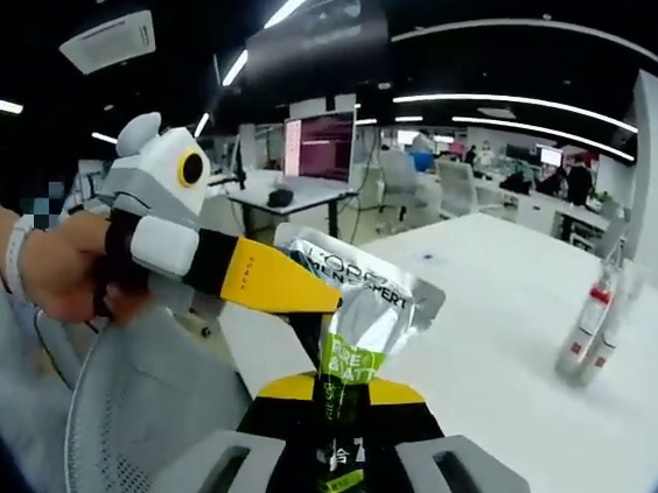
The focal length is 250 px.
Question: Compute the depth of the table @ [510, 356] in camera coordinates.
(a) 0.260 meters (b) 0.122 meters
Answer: a

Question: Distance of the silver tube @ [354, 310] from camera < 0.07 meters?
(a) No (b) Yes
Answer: a

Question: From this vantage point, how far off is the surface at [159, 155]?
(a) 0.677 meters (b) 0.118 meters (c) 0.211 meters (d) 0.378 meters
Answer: b

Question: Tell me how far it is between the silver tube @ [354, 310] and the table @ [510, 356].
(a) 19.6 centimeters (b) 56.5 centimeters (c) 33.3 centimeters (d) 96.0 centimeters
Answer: c

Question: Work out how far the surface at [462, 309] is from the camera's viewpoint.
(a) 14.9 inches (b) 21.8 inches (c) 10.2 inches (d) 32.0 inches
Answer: a

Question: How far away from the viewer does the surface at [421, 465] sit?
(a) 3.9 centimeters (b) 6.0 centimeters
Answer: a

